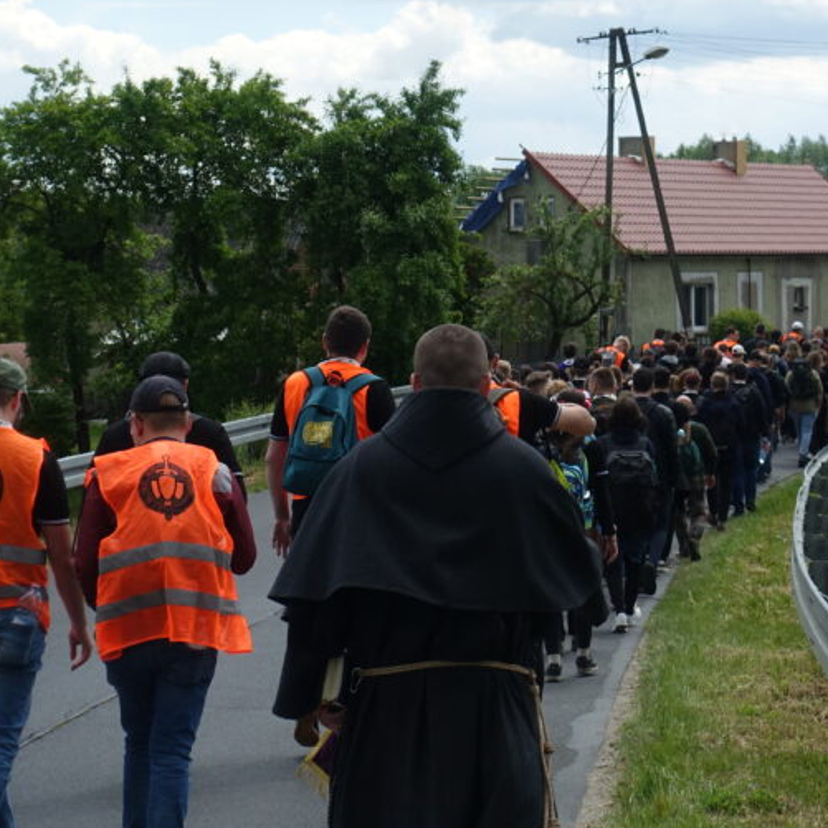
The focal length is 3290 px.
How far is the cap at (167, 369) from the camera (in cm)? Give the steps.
Opposite edges: (140, 369), (190, 374)
Actual span ~ 18.2 cm
Span in the image = sqrt((190 - 140)**2 + (374 - 369)**2) = 50 px
Distance from the camera = focal length * actual span / span in the image = 3290 * 18.2 / 50 = 1197.6 cm
